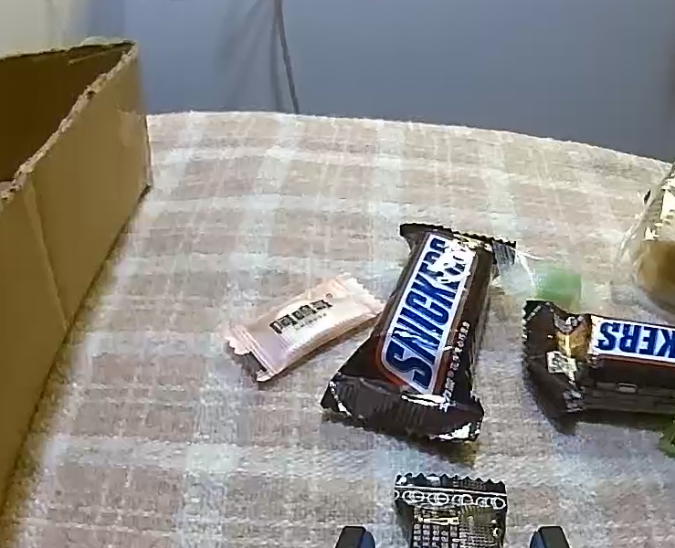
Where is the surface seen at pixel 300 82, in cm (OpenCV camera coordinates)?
(-5.3, -23.9, 67.5)

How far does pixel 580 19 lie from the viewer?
1.930 ft

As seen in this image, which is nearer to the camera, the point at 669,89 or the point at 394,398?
the point at 394,398

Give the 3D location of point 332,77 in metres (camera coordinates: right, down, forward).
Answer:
(-0.015, -0.244, 0.669)

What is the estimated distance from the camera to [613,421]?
147 mm

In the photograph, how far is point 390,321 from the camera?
0.151 m

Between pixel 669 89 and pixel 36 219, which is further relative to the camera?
pixel 669 89

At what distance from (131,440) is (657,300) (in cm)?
18.7

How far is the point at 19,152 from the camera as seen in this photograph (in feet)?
0.767

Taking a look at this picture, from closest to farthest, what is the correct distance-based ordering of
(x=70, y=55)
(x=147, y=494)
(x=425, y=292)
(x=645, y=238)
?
(x=147, y=494) → (x=425, y=292) → (x=645, y=238) → (x=70, y=55)

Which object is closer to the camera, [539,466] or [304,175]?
[539,466]

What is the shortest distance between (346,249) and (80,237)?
9.2 centimetres

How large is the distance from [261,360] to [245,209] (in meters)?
0.081

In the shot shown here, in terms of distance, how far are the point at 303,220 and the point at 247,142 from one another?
0.231ft

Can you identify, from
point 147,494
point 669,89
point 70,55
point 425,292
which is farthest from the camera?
point 669,89

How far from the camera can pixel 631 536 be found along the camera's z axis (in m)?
0.118

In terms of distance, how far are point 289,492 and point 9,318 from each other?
85mm

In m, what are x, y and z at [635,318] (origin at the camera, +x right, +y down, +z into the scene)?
(0.106, 0.013, 0.183)

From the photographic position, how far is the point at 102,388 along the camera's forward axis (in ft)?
0.503

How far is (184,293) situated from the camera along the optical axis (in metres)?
0.184

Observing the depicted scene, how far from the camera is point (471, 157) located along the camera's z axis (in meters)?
0.263

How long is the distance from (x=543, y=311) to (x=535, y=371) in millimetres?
22

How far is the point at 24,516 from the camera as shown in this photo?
12.0 centimetres
